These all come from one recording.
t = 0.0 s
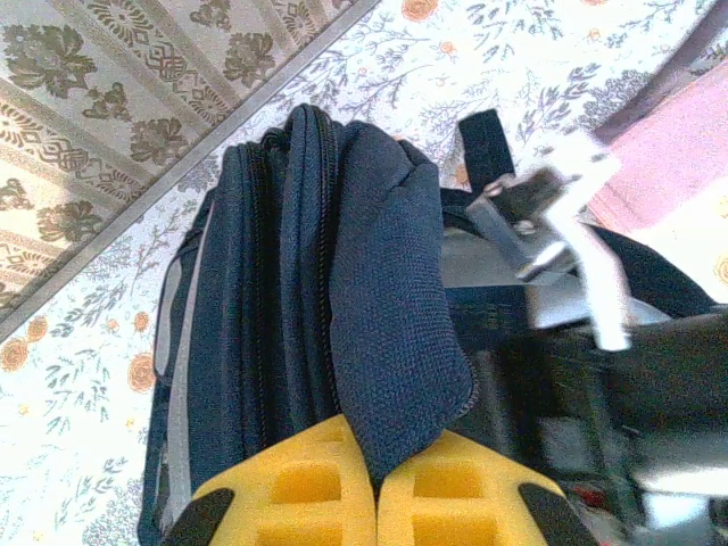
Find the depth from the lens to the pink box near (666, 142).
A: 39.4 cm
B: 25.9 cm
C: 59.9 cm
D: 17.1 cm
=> A
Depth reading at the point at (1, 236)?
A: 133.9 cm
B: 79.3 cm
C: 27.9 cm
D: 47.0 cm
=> D
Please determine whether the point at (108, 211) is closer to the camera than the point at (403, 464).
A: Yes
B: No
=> B
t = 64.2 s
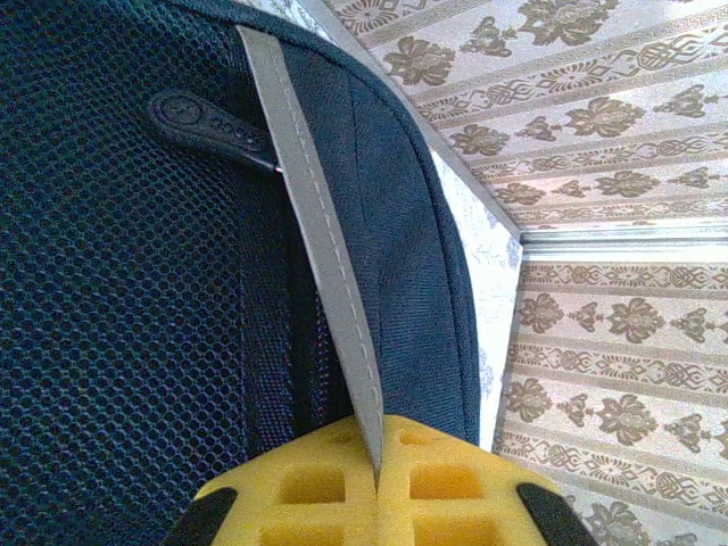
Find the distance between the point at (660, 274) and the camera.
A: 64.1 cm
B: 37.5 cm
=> A
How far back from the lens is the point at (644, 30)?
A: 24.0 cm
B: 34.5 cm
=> B
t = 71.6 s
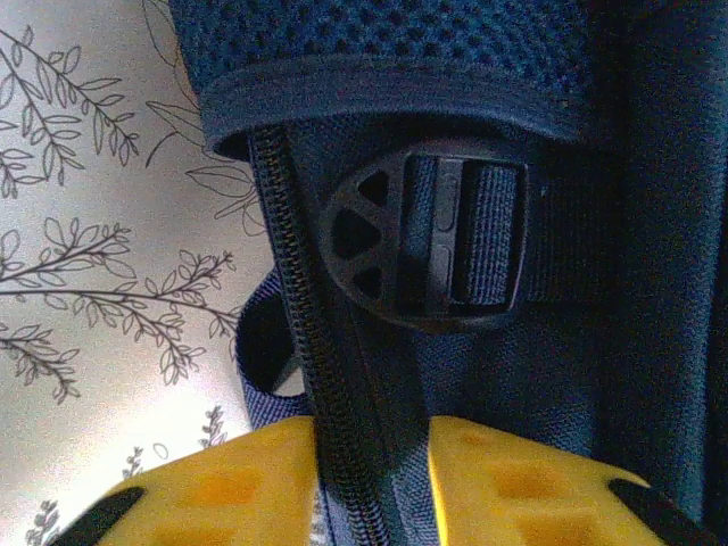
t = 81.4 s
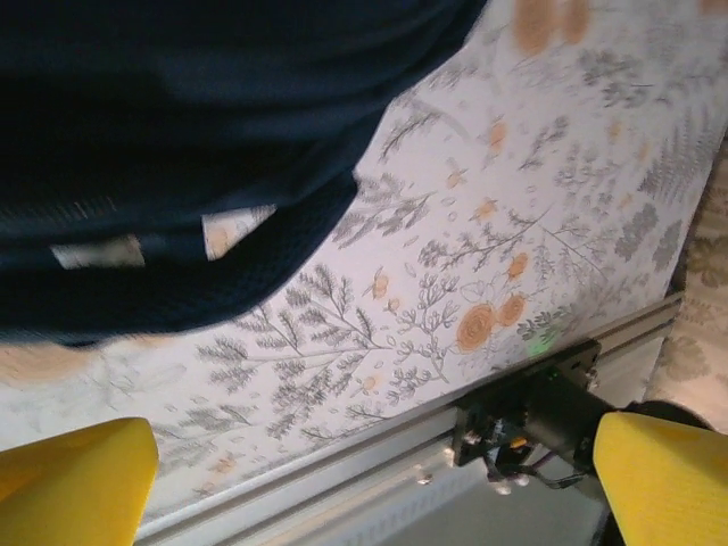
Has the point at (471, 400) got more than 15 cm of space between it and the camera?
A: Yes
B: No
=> A
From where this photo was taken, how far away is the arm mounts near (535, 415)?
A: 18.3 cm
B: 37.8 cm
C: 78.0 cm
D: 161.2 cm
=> B
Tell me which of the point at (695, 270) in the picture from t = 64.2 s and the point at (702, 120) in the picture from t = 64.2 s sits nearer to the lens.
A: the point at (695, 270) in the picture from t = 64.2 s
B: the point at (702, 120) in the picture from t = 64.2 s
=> B
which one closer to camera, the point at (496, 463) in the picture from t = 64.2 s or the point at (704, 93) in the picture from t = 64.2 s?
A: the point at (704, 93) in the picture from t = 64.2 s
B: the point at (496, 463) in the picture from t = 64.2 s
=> B
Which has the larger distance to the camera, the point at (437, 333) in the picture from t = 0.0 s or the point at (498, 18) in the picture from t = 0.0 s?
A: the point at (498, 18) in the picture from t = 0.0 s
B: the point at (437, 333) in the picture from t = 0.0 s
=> A
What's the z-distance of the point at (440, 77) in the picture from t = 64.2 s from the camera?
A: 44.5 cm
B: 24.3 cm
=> A
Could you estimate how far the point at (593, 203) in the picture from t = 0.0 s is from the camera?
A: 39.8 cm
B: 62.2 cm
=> A
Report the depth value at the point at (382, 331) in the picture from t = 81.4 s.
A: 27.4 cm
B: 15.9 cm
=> A
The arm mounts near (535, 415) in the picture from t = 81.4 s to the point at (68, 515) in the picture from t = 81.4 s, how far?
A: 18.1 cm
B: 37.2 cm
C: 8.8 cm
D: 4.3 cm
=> B
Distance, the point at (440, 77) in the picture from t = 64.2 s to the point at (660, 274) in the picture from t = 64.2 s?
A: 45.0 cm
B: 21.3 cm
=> A
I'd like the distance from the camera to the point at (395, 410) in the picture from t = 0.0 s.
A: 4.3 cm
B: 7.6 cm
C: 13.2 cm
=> B
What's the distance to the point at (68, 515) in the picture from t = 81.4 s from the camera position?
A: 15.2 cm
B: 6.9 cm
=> B
